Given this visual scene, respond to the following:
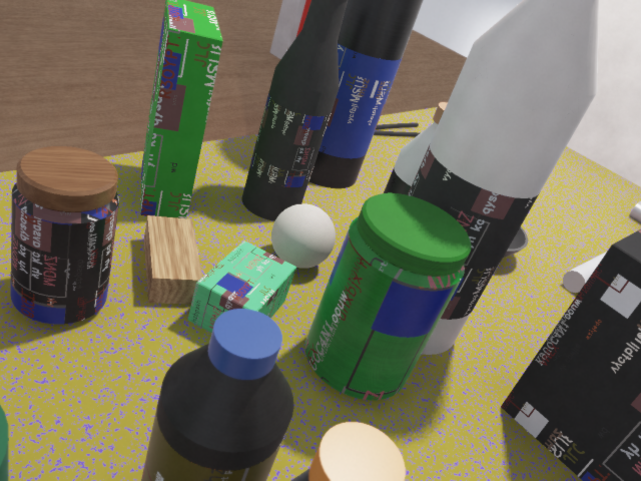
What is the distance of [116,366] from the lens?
38.4 centimetres

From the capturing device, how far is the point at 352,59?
23.29 inches

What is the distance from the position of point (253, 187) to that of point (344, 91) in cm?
14.2

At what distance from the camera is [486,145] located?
0.385 meters

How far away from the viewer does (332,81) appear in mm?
515

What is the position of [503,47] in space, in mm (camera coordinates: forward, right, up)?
(366, 115, 121)

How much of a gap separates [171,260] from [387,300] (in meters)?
0.177

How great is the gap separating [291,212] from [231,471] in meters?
0.275

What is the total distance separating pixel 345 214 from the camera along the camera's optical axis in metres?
0.632

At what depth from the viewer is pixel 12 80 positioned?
7.639 feet

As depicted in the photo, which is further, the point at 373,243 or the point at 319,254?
the point at 319,254

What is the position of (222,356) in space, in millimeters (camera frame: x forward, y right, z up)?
(244, -40, -48)

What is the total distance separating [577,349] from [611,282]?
0.182 feet

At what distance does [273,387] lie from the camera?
262mm

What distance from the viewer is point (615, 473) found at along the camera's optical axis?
399 mm

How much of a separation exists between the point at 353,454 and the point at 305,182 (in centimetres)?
39.9

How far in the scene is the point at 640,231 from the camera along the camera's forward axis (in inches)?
15.81

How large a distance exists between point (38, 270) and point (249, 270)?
0.471 ft

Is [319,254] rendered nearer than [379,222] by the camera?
No

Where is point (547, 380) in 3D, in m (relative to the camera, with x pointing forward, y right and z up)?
(0.423, 0.164, -0.101)
